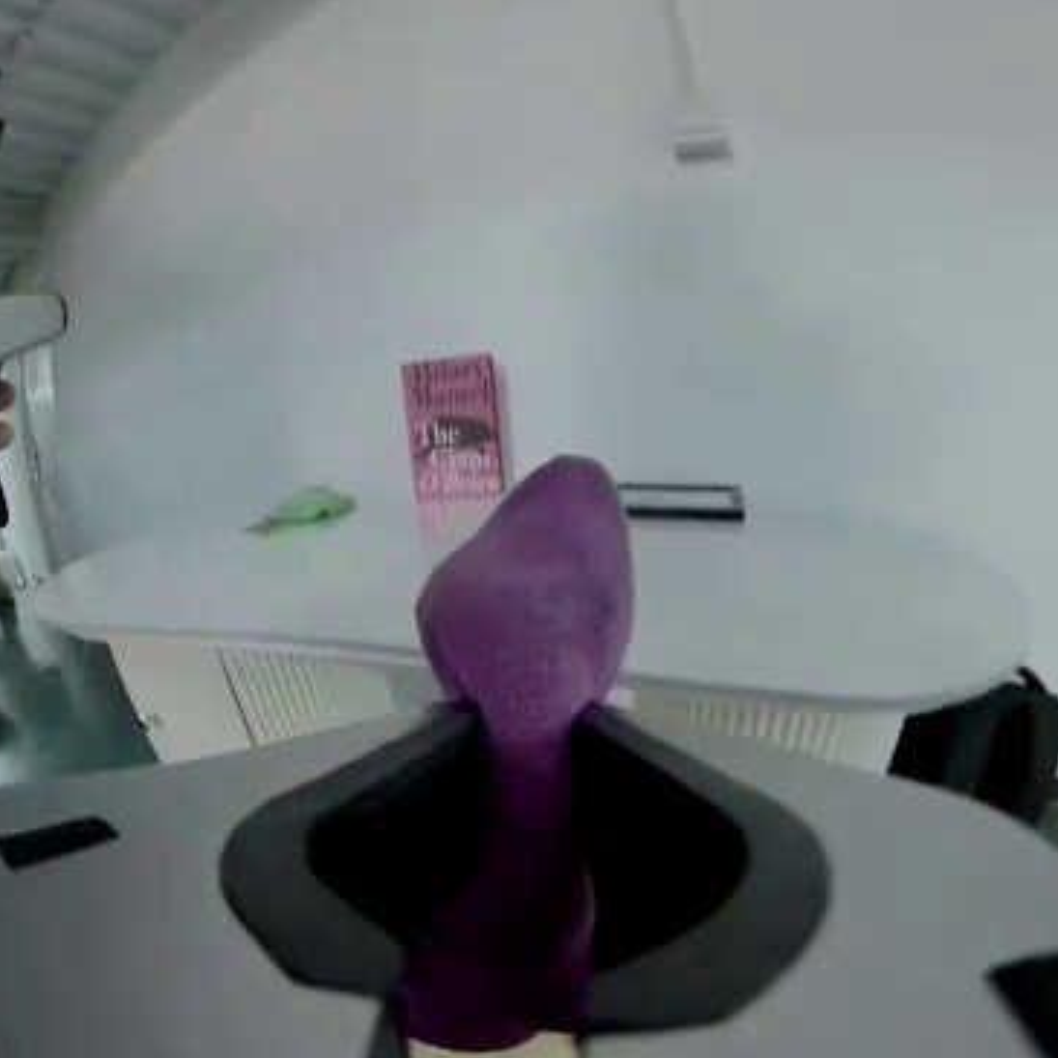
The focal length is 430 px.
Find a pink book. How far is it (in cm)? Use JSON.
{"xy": [450, 398], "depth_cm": 72.0}
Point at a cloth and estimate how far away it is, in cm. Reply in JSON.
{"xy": [529, 615], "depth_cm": 10.2}
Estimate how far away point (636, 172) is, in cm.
60.8
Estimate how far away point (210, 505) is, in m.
1.16
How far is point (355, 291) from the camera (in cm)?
83.2
